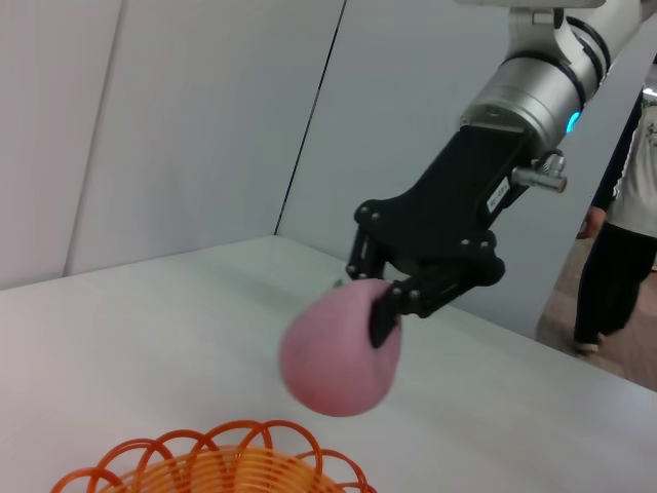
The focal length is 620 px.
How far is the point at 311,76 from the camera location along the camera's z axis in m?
0.847

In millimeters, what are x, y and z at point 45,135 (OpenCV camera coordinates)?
(-209, -87, 479)

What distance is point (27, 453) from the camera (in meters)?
0.330

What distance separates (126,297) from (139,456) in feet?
0.727

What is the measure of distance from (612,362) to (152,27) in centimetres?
245.4

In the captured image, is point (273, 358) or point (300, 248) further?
point (300, 248)

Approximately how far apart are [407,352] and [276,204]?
346 millimetres

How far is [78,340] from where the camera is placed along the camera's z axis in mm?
456

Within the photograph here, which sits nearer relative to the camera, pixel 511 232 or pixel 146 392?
pixel 146 392

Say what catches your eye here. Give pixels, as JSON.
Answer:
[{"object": "person", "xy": [620, 227]}]

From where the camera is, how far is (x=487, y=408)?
1.848 ft

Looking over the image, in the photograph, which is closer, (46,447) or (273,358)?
(46,447)

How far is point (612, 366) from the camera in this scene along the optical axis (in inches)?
97.32

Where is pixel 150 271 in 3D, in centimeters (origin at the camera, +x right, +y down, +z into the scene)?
(-17.1, 2.2, 62.7)

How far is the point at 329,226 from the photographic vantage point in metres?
0.906

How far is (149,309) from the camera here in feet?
1.777

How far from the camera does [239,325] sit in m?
0.570

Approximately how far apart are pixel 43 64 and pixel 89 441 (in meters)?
0.269
